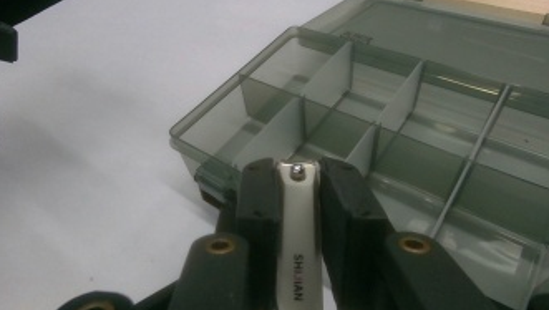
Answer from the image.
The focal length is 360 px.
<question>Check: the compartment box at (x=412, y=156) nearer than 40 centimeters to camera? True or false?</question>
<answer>true</answer>
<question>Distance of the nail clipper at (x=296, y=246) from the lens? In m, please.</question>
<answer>Looks like 0.087 meters.</answer>
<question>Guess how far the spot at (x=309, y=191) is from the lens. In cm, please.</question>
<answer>9.5 centimeters.</answer>
